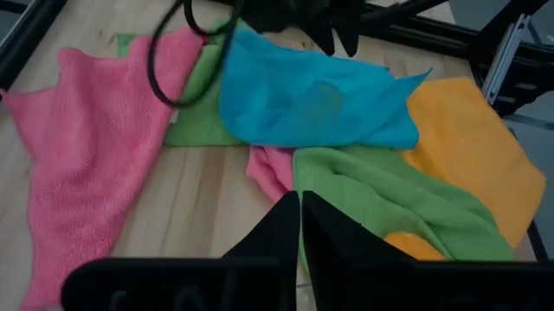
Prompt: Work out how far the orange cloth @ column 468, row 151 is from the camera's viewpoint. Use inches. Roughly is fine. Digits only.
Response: 17

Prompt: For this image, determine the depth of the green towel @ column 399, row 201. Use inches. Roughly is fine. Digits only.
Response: 13

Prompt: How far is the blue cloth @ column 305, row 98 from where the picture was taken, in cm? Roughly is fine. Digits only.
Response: 41

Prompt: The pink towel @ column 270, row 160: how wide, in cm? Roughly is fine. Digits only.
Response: 5

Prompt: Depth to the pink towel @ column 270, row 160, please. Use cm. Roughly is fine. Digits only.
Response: 33

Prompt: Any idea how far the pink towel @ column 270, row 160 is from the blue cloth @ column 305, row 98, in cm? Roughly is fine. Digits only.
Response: 13

